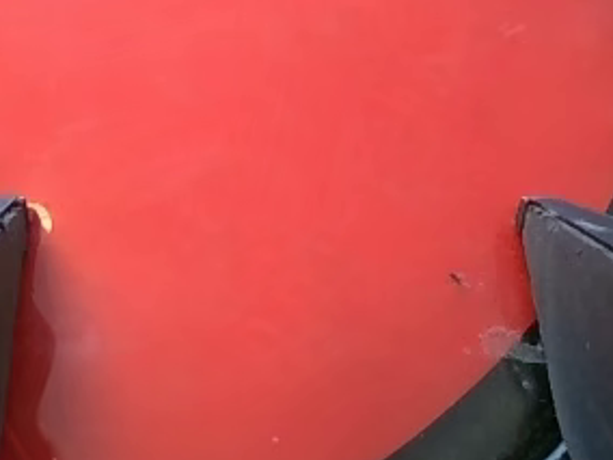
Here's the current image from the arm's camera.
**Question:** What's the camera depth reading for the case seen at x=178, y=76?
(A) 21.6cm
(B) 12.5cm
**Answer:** B

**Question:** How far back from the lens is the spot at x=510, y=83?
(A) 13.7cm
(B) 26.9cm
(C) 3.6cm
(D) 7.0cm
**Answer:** A

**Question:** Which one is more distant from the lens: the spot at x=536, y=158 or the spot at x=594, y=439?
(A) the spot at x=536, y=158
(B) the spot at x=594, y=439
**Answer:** A

